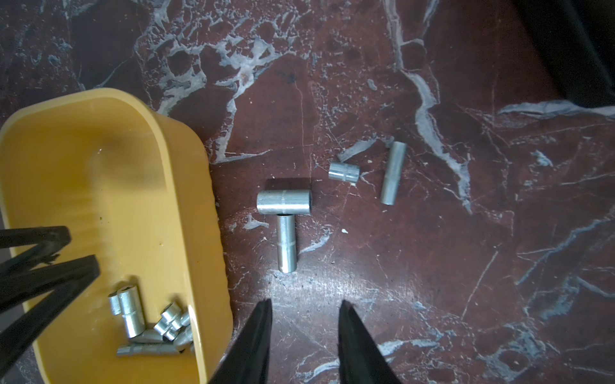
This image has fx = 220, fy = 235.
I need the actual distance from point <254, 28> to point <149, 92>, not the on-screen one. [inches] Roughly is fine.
5 inches
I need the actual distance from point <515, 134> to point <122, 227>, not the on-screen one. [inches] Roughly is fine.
15 inches
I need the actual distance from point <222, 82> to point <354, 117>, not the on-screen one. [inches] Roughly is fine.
5 inches
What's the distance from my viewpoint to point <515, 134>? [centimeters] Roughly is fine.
16 centimeters
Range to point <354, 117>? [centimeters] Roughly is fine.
18 centimeters
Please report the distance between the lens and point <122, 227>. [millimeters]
234 millimeters
